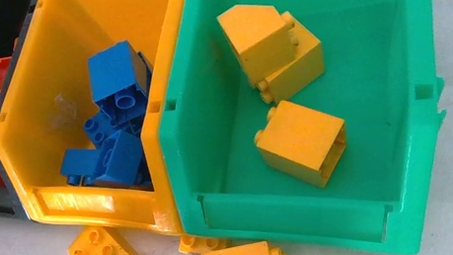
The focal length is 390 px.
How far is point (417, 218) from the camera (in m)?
0.17
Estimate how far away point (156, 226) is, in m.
0.23
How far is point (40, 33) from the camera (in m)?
0.26
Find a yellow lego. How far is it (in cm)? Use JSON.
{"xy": [301, 142], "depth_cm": 21.0}
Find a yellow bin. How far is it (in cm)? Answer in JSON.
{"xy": [99, 1], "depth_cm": 28.3}
